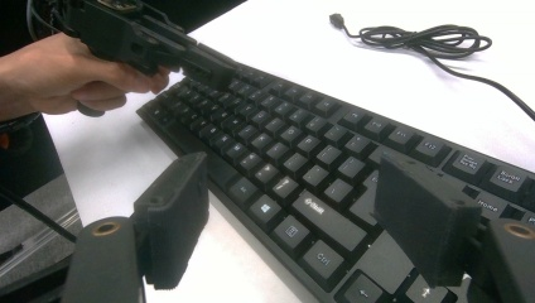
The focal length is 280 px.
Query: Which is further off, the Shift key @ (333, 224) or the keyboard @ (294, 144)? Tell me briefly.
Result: As for the Shift key @ (333, 224) and the keyboard @ (294, 144), the farther away is the keyboard.
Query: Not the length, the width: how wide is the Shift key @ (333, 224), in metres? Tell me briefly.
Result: The Shift key @ (333, 224) has a width of 0.015 m.
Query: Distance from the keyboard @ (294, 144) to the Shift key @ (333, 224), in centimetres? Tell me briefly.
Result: The actual distance between the Shift key @ (333, 224) and the keyboard @ (294, 144) is close to 7.2 cm.
